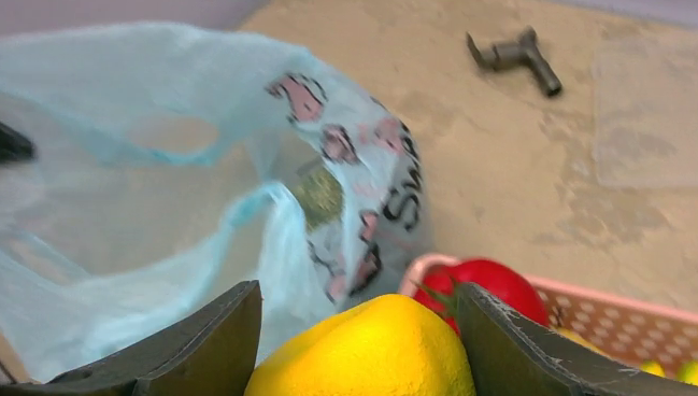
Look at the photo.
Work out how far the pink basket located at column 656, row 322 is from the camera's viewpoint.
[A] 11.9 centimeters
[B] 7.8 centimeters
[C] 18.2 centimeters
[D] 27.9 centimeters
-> [D]
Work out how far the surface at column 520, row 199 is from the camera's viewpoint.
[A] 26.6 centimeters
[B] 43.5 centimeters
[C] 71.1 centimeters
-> [B]
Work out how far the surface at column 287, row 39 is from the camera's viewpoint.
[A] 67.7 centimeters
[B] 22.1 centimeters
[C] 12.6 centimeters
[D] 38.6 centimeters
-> [A]
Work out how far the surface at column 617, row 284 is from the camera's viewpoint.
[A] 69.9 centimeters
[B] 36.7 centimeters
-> [B]
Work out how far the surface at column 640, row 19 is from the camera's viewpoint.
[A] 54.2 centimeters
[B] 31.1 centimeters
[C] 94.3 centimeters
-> [A]
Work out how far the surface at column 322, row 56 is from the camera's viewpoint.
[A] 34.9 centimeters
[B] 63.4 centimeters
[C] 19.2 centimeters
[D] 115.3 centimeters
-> [B]
